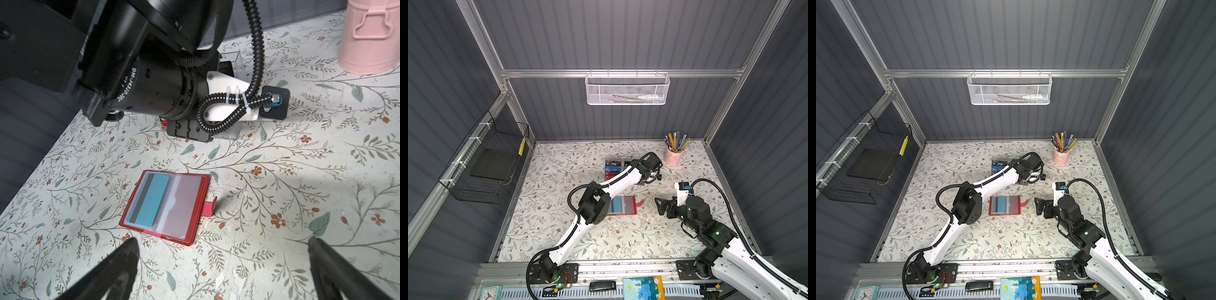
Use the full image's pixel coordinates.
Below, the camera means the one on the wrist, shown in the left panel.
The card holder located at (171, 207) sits 0.220 m from the gripper's fingertips.
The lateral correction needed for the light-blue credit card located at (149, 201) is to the left.
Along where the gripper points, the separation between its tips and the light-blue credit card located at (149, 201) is 0.174 m.
